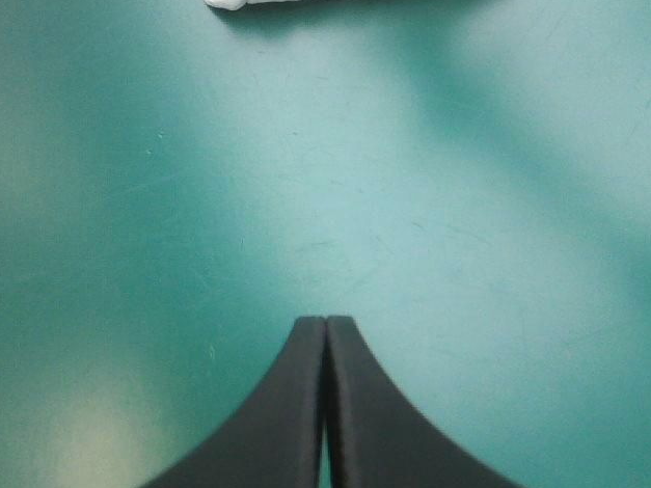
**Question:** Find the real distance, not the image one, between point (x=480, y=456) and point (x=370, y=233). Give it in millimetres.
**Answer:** 144 millimetres

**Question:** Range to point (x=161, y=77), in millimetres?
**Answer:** 337 millimetres

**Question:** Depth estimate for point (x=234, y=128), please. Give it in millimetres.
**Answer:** 333 millimetres

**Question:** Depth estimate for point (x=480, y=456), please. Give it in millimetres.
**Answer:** 307 millimetres

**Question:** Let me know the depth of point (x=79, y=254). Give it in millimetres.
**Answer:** 320 millimetres

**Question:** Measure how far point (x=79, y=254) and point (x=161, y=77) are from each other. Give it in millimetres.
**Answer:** 126 millimetres

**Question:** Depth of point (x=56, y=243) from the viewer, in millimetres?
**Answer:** 321 millimetres

